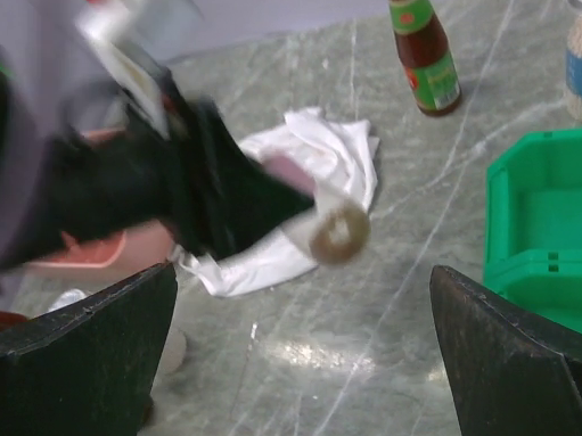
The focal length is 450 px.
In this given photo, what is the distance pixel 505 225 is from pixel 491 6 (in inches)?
13.75

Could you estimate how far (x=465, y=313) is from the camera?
11.1 centimetres

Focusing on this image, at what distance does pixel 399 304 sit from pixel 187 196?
26.8 centimetres

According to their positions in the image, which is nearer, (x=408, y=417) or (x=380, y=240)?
(x=408, y=417)

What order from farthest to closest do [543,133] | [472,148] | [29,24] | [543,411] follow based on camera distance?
[29,24]
[472,148]
[543,133]
[543,411]

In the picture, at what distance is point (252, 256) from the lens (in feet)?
1.797

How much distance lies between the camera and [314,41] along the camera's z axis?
717mm

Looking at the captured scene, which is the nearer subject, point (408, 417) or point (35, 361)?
point (35, 361)

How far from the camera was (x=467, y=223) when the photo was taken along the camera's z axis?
17.60 inches

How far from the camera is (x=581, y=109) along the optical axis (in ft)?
1.389

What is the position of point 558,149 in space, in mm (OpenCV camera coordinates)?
(230, -59, 370)

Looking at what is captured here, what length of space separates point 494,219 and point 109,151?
32.2cm

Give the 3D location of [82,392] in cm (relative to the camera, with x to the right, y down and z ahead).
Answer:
(-4.4, 3.7, 9.6)

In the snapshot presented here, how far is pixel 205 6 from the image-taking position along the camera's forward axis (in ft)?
2.581

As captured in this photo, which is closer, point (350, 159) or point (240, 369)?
point (240, 369)

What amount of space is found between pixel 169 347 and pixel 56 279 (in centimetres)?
32.8

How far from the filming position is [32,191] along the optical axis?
0.731ft

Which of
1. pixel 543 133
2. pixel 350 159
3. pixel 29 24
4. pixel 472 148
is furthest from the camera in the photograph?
pixel 29 24

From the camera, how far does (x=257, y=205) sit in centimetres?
28.9

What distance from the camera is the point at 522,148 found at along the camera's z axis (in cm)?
38.1

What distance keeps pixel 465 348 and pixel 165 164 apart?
0.186 m

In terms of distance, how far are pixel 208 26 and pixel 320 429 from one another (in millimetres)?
709

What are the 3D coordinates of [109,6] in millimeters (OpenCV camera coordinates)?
(-85, -99, 214)
